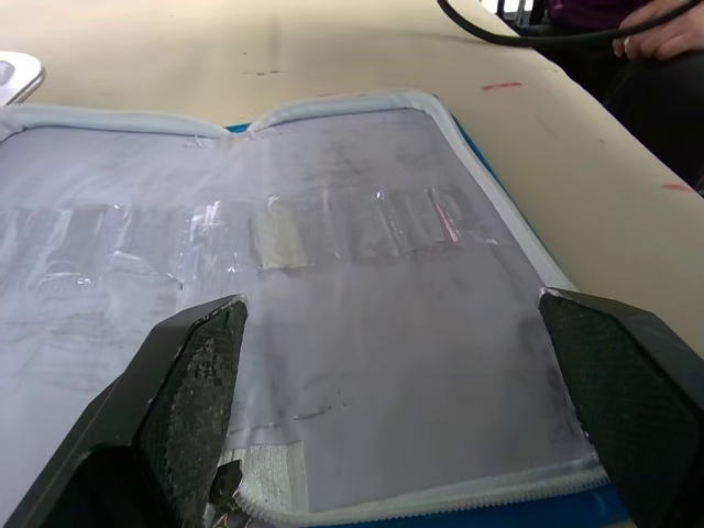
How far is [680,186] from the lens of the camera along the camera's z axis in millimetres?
139

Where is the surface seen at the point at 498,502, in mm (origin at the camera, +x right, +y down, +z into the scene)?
(26, 42, 75)

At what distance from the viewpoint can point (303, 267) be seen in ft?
0.377

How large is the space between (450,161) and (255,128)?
0.075 m

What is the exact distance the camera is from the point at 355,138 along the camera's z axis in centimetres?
15.8

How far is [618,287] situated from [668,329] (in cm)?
3.8

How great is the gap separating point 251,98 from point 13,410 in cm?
16.2

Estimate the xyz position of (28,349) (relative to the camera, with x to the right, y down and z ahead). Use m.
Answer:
(-0.073, 0.019, 0.096)

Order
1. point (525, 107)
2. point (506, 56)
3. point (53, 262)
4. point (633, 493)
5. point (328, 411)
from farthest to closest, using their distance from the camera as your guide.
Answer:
1. point (506, 56)
2. point (525, 107)
3. point (53, 262)
4. point (328, 411)
5. point (633, 493)

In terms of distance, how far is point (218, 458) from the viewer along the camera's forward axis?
77 millimetres

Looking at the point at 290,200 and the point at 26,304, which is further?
the point at 290,200

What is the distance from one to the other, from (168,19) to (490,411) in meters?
0.358

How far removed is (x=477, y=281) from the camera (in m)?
0.111

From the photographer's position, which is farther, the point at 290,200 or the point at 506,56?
the point at 506,56

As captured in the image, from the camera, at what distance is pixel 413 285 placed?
0.361 feet

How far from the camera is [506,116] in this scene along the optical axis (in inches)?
6.91

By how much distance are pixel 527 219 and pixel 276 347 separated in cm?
7.8

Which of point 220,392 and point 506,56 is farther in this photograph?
point 506,56

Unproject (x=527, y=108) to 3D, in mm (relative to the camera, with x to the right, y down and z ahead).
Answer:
(74, -66, 181)

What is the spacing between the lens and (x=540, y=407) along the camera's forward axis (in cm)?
8.8

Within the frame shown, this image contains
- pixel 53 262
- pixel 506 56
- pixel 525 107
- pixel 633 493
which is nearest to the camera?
pixel 633 493

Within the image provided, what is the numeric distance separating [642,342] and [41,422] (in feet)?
0.372

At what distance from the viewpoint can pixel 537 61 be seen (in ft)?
0.732
